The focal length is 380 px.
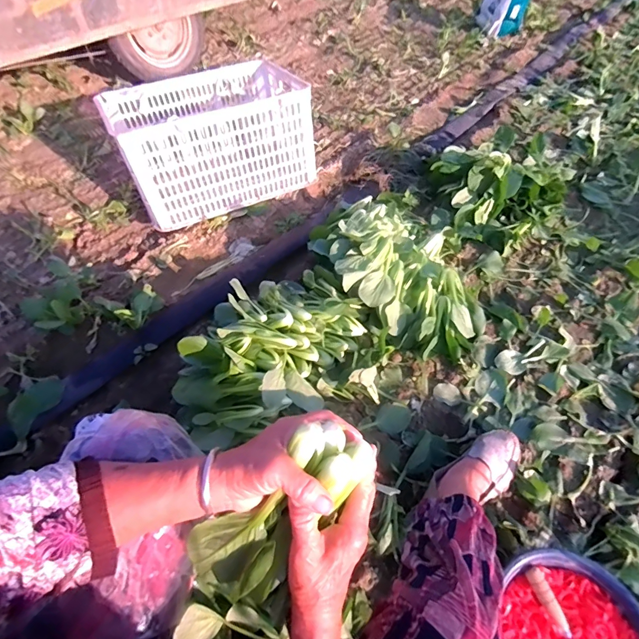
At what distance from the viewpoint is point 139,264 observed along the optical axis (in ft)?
3.946

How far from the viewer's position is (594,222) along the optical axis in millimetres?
1276

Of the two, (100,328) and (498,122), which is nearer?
(100,328)

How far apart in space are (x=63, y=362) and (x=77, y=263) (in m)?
0.385

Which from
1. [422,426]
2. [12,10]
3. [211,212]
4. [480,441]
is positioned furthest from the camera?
[12,10]

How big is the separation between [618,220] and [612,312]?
0.464m

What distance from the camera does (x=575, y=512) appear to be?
709 millimetres

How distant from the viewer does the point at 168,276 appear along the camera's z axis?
119.7 centimetres

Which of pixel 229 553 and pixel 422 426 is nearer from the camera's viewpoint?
pixel 229 553

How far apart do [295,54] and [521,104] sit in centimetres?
138.2

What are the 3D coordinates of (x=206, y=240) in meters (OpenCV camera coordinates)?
(-0.363, -0.255, 1.266)

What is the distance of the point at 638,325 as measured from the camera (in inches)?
38.94

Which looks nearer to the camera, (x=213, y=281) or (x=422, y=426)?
(x=422, y=426)

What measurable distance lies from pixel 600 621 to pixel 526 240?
0.985 meters

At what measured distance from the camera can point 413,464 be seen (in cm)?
77.7

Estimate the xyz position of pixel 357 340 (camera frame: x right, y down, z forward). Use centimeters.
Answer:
(10.1, 5.5, 99.6)

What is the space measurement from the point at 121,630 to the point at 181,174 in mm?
1119

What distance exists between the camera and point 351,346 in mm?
963

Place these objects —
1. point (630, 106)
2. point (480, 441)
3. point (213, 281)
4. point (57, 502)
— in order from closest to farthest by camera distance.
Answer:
point (57, 502) → point (480, 441) → point (213, 281) → point (630, 106)

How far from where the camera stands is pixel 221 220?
1323 mm

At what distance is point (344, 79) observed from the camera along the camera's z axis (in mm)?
2146

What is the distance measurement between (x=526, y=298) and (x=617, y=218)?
550mm

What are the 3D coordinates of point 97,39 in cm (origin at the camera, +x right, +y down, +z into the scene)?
(-102.9, -130.1, 187.5)
